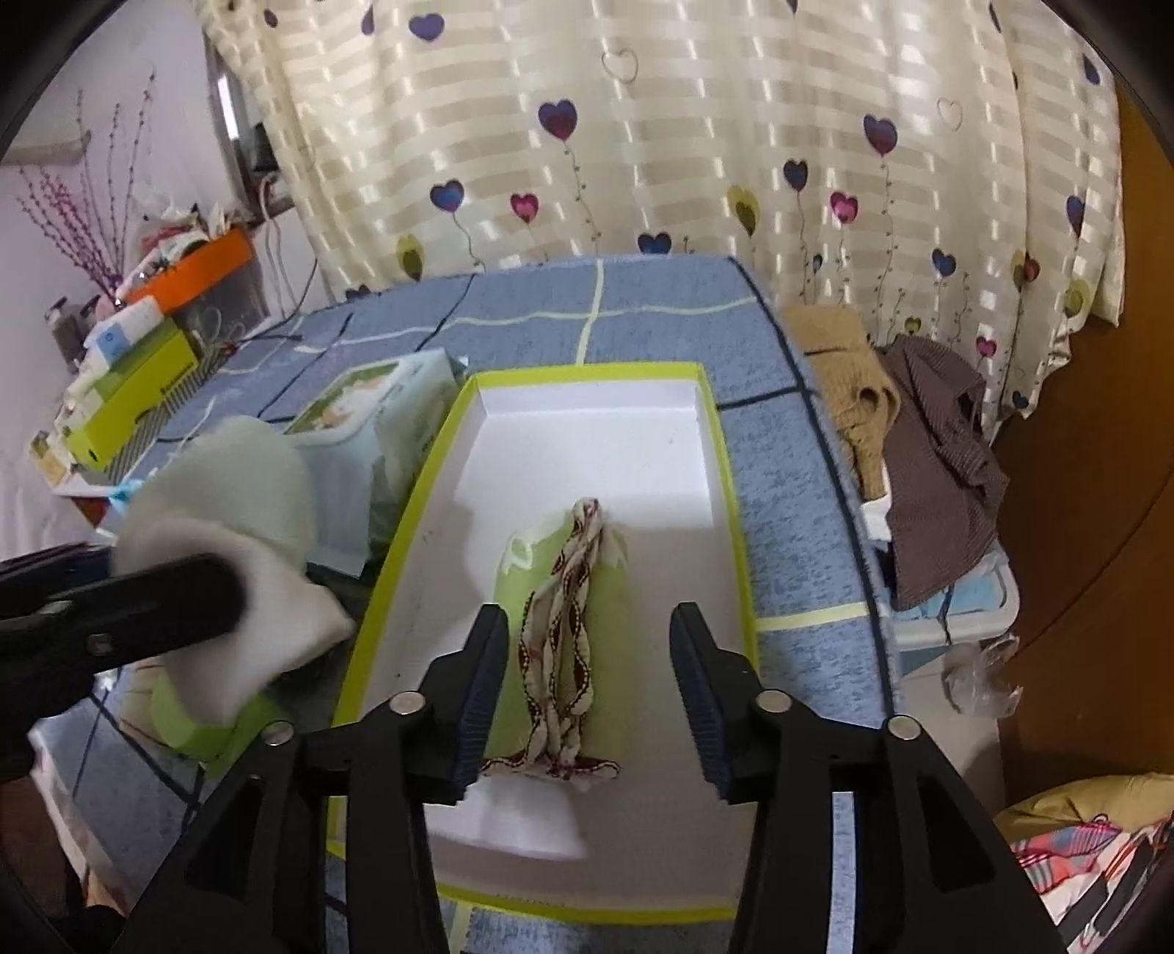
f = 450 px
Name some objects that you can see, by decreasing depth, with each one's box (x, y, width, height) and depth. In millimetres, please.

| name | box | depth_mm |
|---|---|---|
| brown garment | [880, 335, 127, 275] | 481 |
| brown garment | [783, 305, 117, 195] | 392 |

